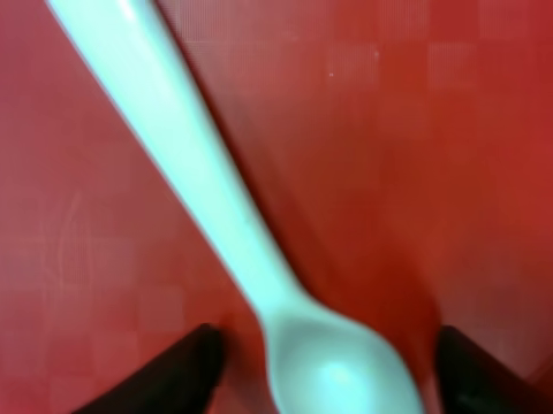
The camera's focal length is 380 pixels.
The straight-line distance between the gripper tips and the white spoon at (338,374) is 0.3 inches.
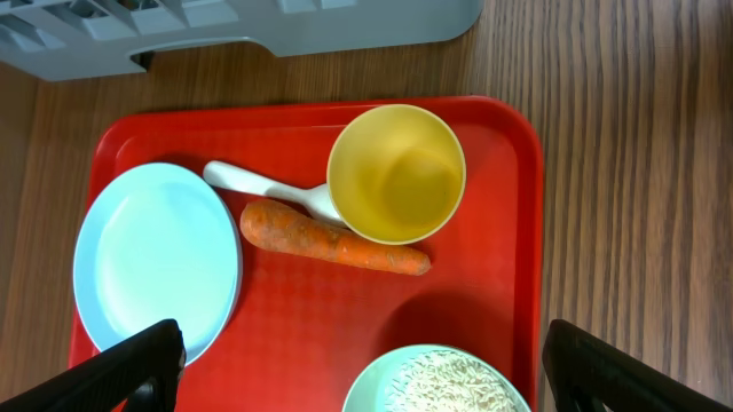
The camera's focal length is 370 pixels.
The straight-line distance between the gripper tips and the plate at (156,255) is 12.4 inches.
